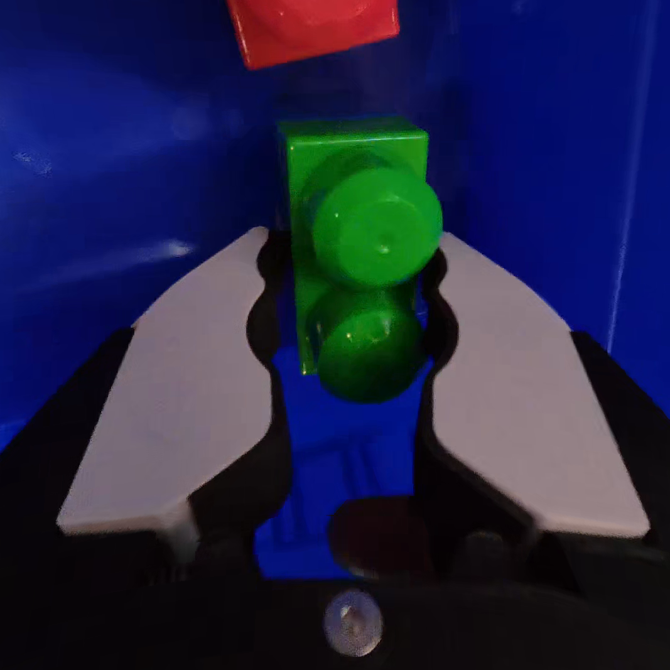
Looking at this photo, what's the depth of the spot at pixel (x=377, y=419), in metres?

approximately 0.171 metres

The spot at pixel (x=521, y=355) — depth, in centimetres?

approximately 8.9 centimetres

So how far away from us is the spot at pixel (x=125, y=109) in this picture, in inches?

approximately 5.5 inches

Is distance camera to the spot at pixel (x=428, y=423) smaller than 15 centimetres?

yes

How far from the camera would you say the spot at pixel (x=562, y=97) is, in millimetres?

approximately 110 millimetres

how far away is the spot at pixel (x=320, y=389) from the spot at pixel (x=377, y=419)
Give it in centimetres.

approximately 2.3 centimetres

